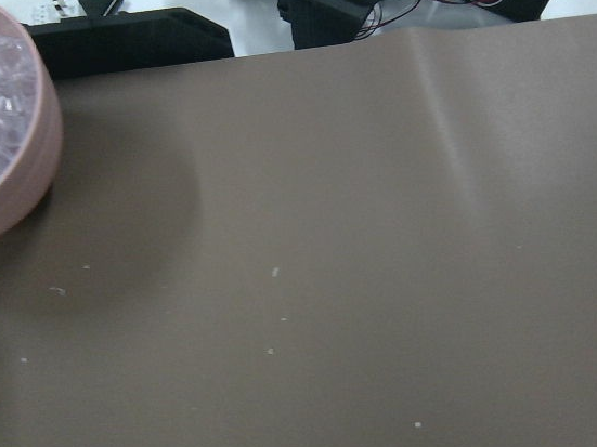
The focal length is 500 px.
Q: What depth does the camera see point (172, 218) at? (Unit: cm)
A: 40.9 centimetres.
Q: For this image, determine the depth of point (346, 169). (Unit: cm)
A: 41.8 centimetres.
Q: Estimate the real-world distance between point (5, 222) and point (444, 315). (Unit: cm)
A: 32.2 centimetres.
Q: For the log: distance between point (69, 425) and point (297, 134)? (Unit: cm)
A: 28.1 centimetres.
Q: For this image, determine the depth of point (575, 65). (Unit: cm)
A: 44.3 centimetres.
